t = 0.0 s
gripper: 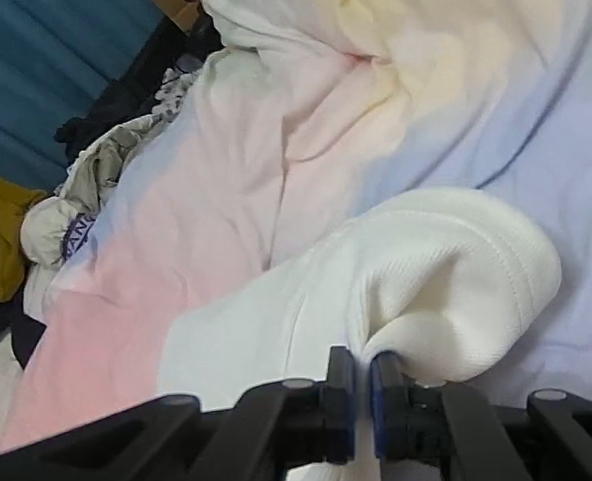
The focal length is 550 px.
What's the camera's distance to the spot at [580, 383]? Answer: About 16.7 cm.
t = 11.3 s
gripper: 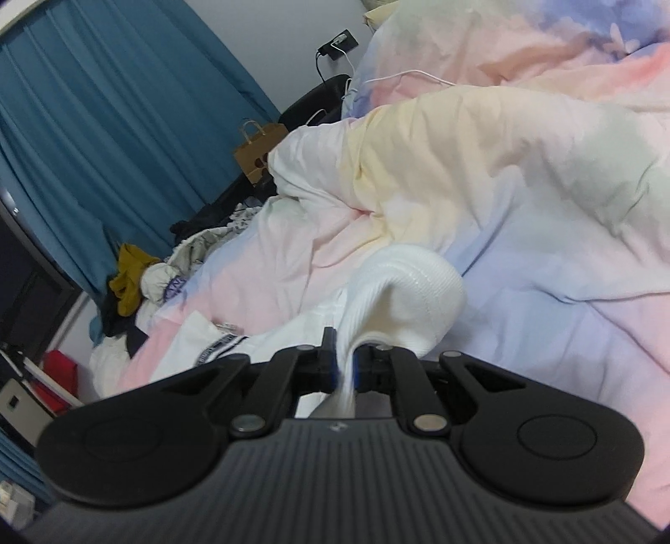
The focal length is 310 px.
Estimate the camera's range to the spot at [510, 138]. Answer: About 20.1 cm.
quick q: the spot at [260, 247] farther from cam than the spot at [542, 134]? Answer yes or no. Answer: Yes.
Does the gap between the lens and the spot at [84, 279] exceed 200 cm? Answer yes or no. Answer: No.
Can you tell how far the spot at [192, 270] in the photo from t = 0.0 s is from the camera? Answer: About 39.5 cm.
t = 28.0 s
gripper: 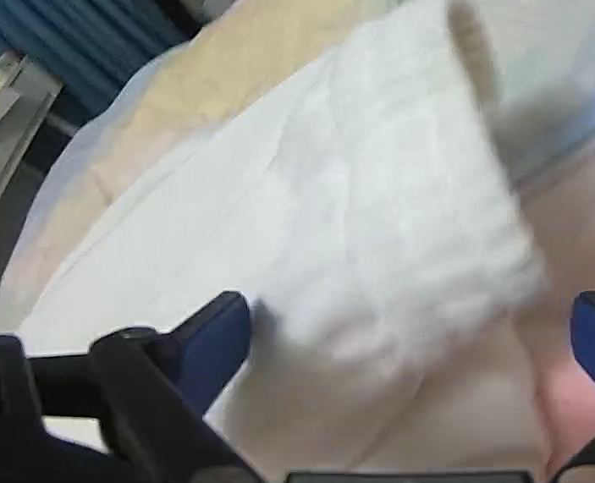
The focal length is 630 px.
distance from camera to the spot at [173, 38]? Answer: About 185.4 cm.
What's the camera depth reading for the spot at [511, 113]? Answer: About 26.3 cm.
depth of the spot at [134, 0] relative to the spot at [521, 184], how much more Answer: About 153.4 cm.
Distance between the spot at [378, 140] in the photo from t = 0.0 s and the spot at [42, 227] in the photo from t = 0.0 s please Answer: About 89.3 cm.
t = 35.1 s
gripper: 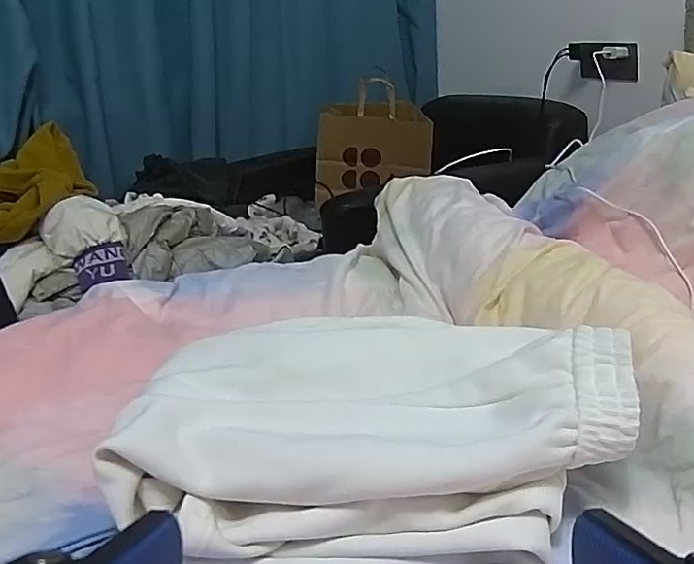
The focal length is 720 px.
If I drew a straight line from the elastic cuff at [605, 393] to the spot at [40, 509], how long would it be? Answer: About 39.9 cm.
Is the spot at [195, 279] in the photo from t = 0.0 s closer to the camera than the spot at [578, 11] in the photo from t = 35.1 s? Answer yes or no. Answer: Yes.
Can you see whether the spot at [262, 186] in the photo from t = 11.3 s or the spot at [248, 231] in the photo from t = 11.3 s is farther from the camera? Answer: The spot at [262, 186] in the photo from t = 11.3 s.
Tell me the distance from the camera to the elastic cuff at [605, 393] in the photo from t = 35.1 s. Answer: About 35.9 cm.
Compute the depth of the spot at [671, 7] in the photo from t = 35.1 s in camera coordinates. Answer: About 142.1 cm.
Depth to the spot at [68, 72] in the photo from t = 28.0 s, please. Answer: About 197.9 cm.
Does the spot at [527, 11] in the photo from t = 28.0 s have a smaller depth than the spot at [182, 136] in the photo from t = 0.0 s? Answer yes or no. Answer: Yes.
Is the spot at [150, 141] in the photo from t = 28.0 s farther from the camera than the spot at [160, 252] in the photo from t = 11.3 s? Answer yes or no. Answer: No.
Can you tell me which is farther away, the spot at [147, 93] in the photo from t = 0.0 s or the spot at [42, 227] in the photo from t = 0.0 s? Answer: The spot at [147, 93] in the photo from t = 0.0 s.
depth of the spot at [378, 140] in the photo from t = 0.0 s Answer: About 32.7 cm.
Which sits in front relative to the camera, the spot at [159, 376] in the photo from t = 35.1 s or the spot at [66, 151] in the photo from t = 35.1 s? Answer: The spot at [159, 376] in the photo from t = 35.1 s.
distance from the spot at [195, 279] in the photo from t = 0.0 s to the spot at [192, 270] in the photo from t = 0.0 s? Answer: About 1.0 cm.
